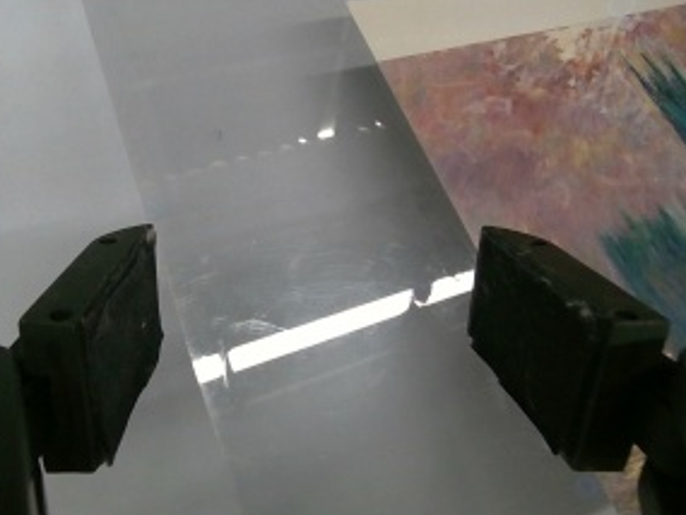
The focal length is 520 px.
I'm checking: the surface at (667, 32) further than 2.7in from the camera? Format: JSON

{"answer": true}

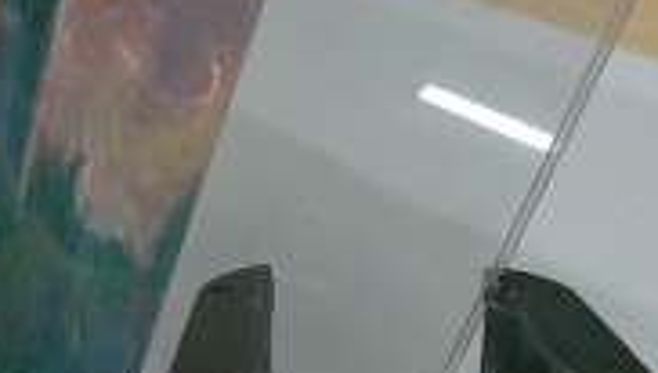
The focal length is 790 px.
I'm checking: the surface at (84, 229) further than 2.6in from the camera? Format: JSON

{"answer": true}

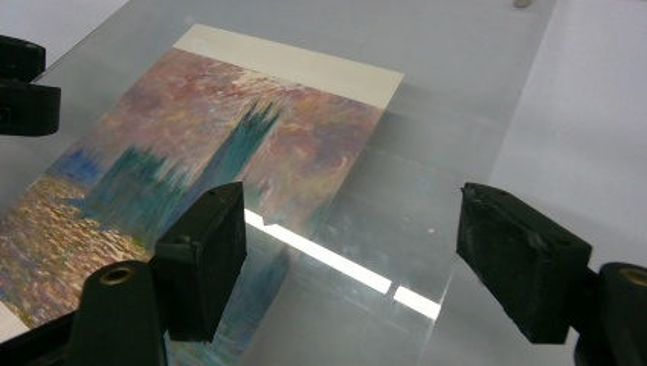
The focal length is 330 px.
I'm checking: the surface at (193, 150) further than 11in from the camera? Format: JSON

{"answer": false}

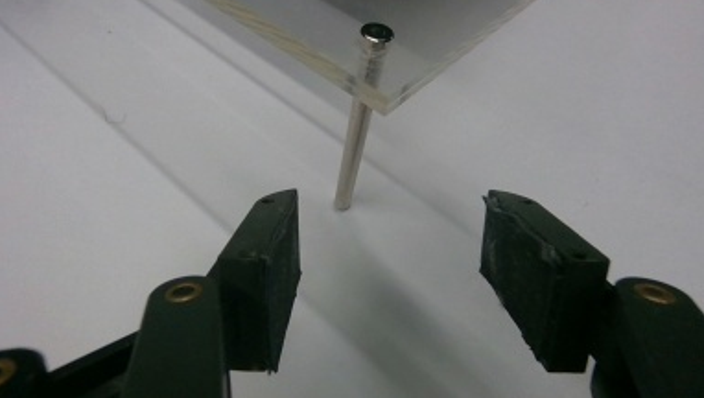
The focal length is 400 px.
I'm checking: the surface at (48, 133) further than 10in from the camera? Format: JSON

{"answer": false}

